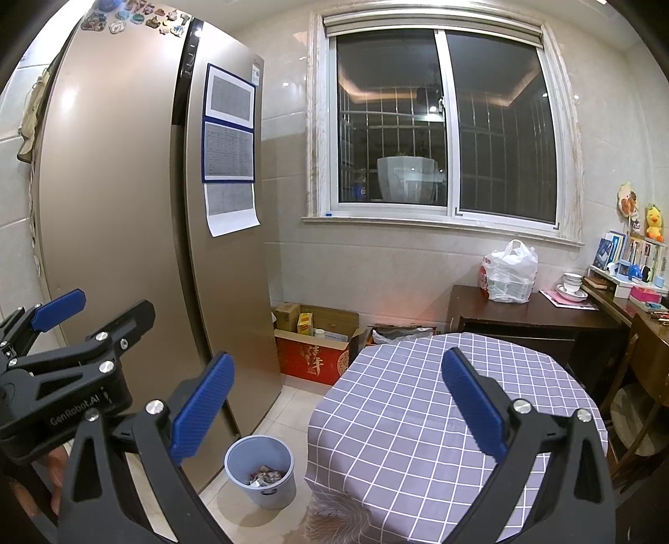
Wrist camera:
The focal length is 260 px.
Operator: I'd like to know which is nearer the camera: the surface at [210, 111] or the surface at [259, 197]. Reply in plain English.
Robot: The surface at [210, 111] is closest.
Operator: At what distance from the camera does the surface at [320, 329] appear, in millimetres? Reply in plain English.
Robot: Roughly 1594 millimetres.
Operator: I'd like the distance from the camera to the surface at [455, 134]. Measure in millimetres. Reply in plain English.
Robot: Somewhere near 1106 millimetres.
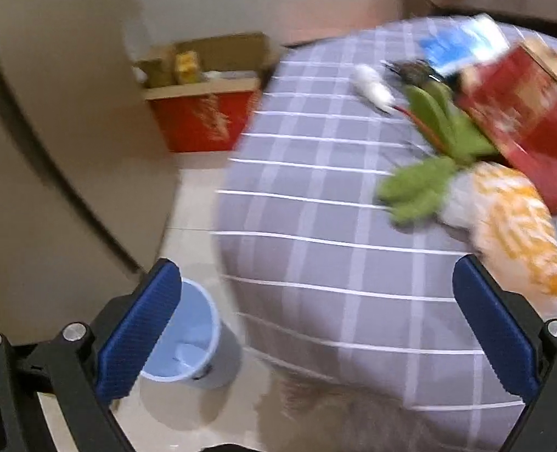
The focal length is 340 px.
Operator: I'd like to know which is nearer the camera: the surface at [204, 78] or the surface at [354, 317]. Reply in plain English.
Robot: The surface at [354, 317] is closest.
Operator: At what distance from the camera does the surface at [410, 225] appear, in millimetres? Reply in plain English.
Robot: Roughly 217 millimetres.
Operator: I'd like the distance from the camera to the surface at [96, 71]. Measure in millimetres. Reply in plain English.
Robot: Somewhere near 715 millimetres.
